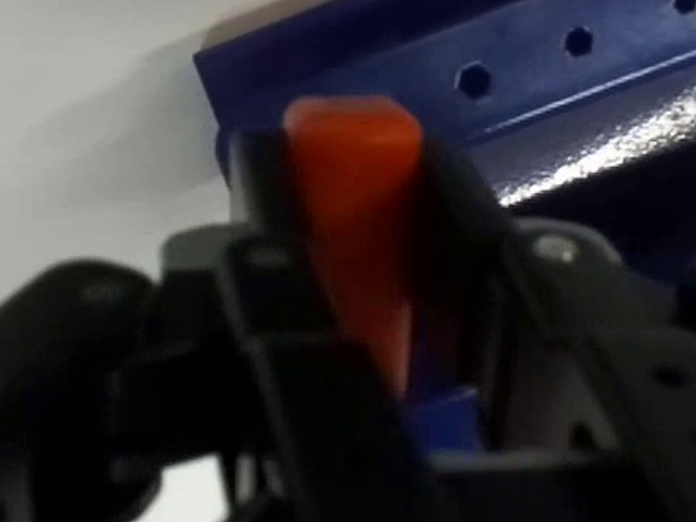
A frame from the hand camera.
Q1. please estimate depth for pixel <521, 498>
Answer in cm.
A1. The depth is 9.9 cm.

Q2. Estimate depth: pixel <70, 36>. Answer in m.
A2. Its depth is about 0.312 m.

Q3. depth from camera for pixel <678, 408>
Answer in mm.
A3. Its depth is about 102 mm.

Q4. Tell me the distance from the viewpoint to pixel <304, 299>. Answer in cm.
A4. Depth: 12.2 cm.

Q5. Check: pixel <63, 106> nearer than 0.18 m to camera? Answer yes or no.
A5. No.

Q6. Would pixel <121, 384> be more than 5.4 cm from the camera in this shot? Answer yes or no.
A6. Yes.

